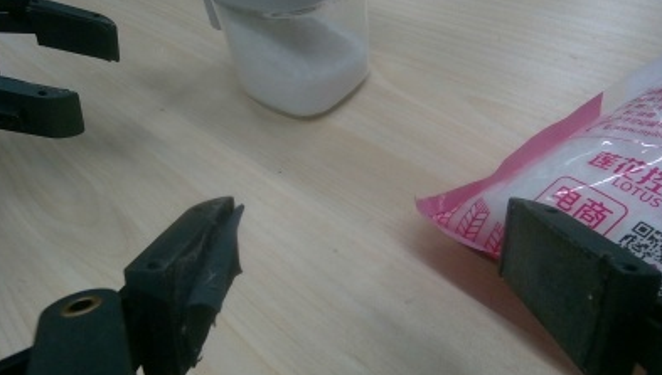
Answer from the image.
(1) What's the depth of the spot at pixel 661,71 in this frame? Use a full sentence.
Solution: The distance between the lens and the spot at pixel 661,71 is 157mm.
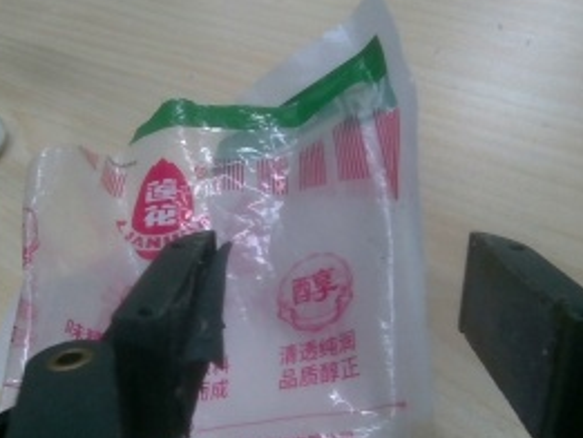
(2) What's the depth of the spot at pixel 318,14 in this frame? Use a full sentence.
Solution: The distance between the lens and the spot at pixel 318,14 is 292mm.
